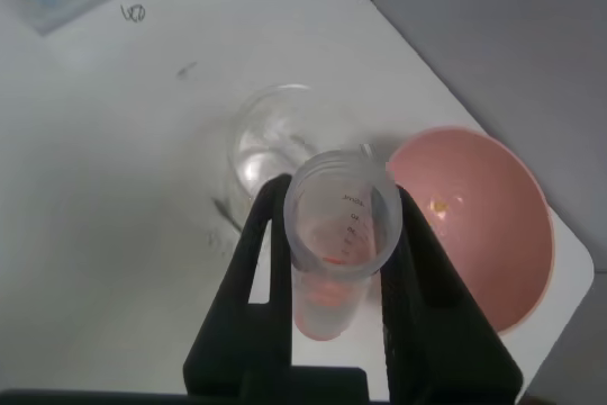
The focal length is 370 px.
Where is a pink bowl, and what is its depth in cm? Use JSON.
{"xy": [470, 185], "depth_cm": 30.8}
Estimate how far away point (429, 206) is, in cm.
32.0
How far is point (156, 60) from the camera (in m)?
0.295
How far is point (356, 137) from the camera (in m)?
0.330
